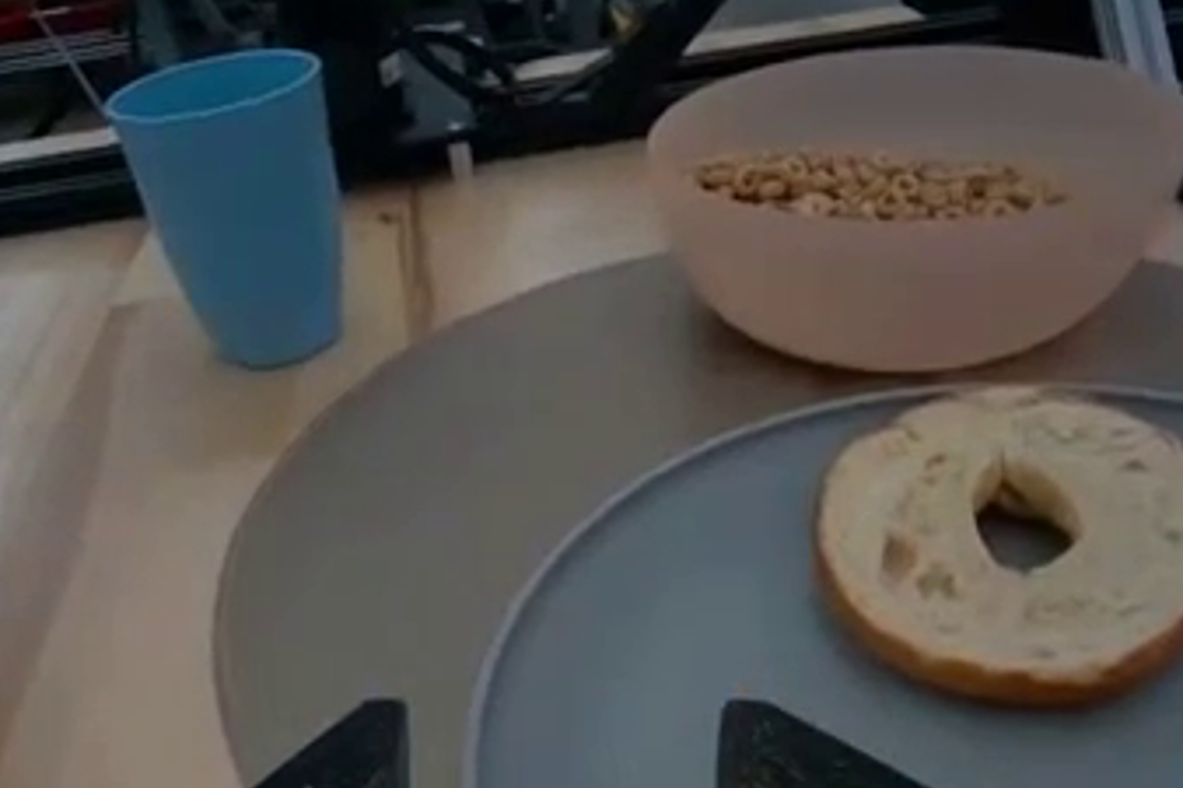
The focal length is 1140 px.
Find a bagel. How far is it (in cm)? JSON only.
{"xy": [1051, 635], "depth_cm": 25.2}
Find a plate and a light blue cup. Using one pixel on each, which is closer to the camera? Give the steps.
Plate: at (670, 621), depth: about 28.5 cm
Light blue cup: at (218, 120), depth: about 37.8 cm
Depths: 28.5 < 37.8
Closer: plate
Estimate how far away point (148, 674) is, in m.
0.310
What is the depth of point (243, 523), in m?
0.361
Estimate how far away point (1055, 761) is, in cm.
24.0
